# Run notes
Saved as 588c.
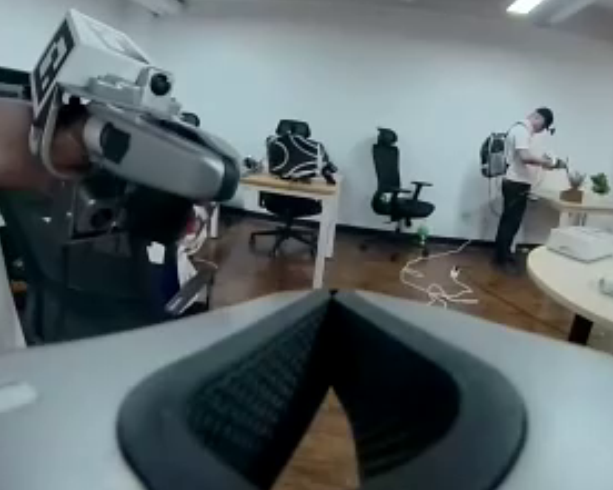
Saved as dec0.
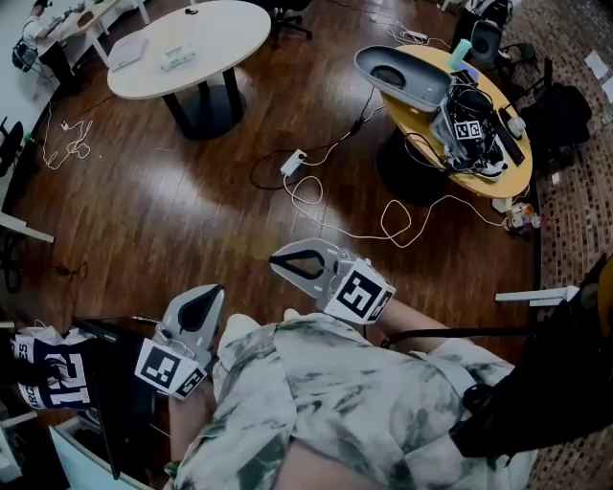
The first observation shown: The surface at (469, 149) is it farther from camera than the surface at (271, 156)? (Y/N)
Y
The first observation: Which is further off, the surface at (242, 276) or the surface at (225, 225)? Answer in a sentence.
The surface at (225, 225) is deeper.
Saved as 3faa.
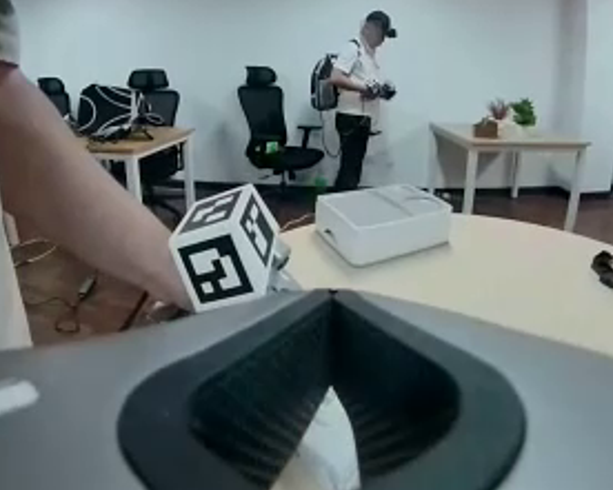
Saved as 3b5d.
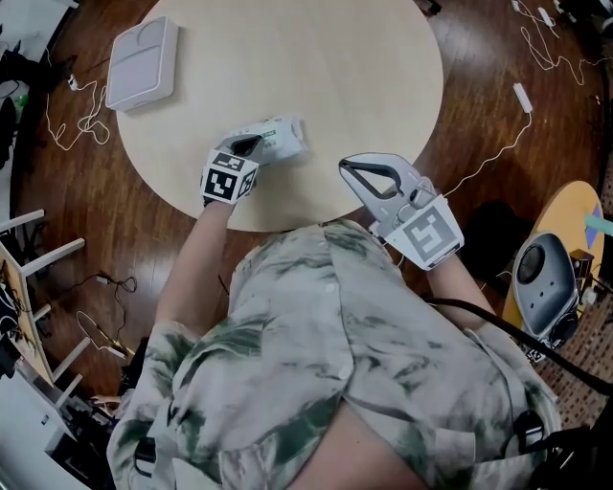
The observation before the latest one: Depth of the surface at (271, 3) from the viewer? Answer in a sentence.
The camera is 7.9 feet from the surface at (271, 3).
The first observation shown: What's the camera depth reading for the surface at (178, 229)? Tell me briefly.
About 0.7 feet from the camera.
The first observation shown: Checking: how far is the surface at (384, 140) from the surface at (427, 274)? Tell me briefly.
About 4.5 feet apart.
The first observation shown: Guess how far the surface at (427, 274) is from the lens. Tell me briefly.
9.4 feet.
